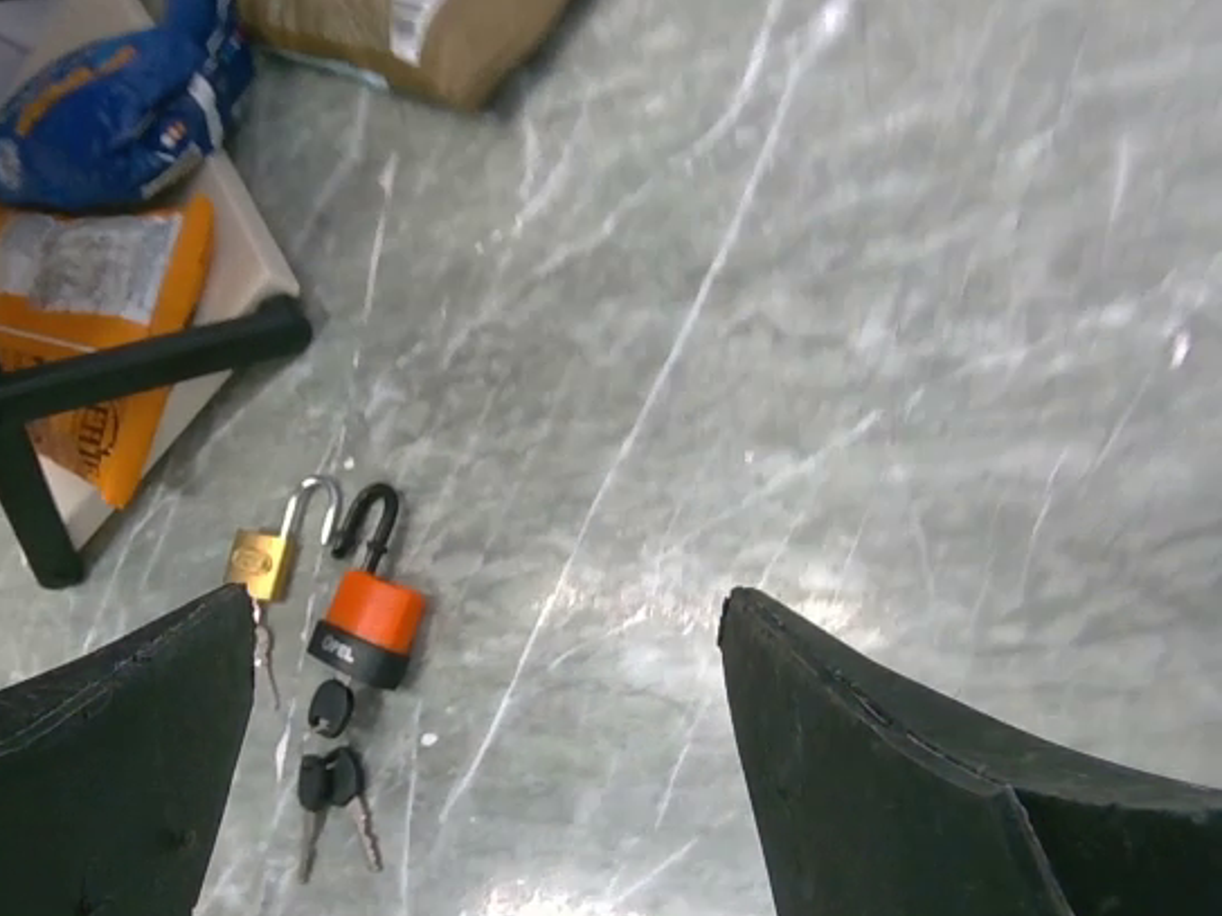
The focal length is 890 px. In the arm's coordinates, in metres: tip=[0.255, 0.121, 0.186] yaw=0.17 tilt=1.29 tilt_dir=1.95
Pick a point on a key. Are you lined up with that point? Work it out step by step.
Key: at (334, 701)
Spot straight below the gripper: (812, 706)
Error right in the picture ≈ -0.197 m
Error up in the picture ≈ 0.011 m
Picture right, in the arm's axes = (cos(yaw), sin(yaw)) = (cos(0.17), sin(0.17)) = (0.986, 0.169)
Picture up, in the arm's axes = (-sin(yaw), cos(yaw)) = (-0.169, 0.986)
Move = error right × picture right + error up × picture up = -0.197 × (0.986, 0.169) + 0.011 × (-0.169, 0.986) = (-0.196, -0.022) m
New position = tip + move = (0.255, 0.121) + (-0.196, -0.022) = (0.059, 0.099) m
Distance to move = √((-0.196)² + (-0.022)²) = 0.197 m
Lined up (within 0.02 m)? 0.197 ≥ 0.02, so no
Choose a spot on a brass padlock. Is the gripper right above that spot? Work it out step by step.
Brass padlock: at (259, 561)
Spot straight below the gripper: (812, 706)
Error right in the picture ≈ -0.258 m
Error up in the picture ≈ 0.083 m
Picture right, in the arm's axes = (cos(yaw), sin(yaw)) = (cos(0.17), sin(0.17)) = (0.986, 0.169)
Picture up, in the arm's axes = (-sin(yaw), cos(yaw)) = (-0.169, 0.986)
Move = error right × picture right + error up × picture up = -0.258 × (0.986, 0.169) + 0.083 × (-0.169, 0.986) = (-0.268, 0.038) m
New position = tip + move = (0.255, 0.121) + (-0.268, 0.038) = (-0.013, 0.159) m
Distance to move = √((-0.268)² + 0.038²) = 0.271 m
Lined up (within 0.02 m)? 0.271 ≥ 0.02, so no
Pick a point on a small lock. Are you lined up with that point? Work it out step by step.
Small lock: at (363, 635)
Spot straight below the gripper: (812, 706)
Error right in the picture ≈ -0.175 m
Error up in the picture ≈ 0.036 m
Picture right, in the arm's axes = (cos(yaw), sin(yaw)) = (cos(0.17), sin(0.17)) = (0.986, 0.169)
Picture up, in the arm's axes = (-sin(yaw), cos(yaw)) = (-0.169, 0.986)
Move = error right × picture right + error up × picture up = -0.175 × (0.986, 0.169) + 0.036 × (-0.169, 0.986) = (-0.179, 0.006) m
New position = tip + move = (0.255, 0.121) + (-0.179, 0.006) = (0.076, 0.127) m
Distance to move = √((-0.179)² + 0.006²) = 0.179 m
Lined up (within 0.02 m)? 0.179 ≥ 0.02, so no
